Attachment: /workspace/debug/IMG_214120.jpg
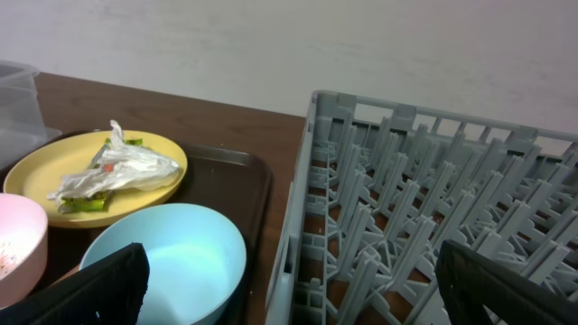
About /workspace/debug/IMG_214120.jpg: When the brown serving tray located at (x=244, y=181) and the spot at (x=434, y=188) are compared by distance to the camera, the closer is the spot at (x=434, y=188).
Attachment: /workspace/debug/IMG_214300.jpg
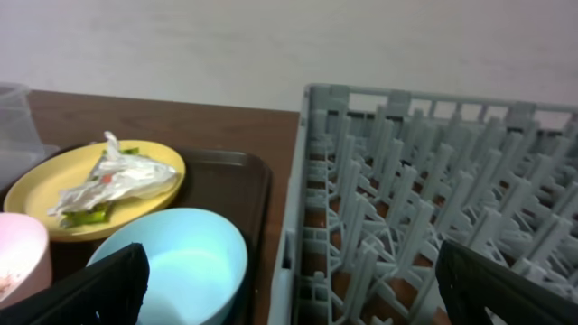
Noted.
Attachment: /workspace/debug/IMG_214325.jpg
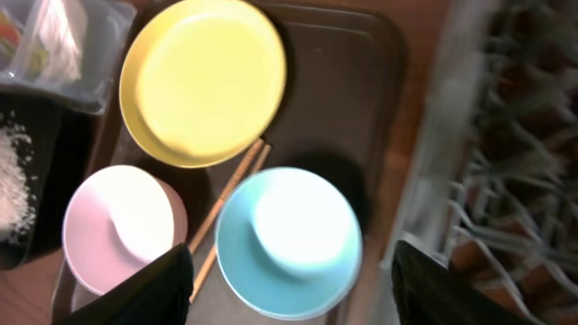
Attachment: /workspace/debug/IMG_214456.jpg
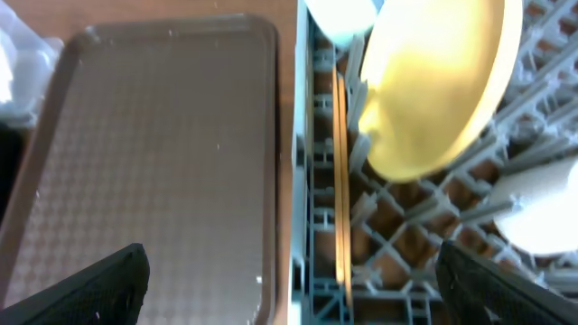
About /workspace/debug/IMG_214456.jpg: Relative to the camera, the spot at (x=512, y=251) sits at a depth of 27.1 cm.
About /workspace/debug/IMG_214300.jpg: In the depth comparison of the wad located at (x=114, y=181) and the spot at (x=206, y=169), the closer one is the wad located at (x=114, y=181).
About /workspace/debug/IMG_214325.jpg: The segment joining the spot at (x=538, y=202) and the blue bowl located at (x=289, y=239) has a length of 21.0 cm.
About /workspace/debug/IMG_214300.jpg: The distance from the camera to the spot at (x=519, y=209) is 35.9 cm.
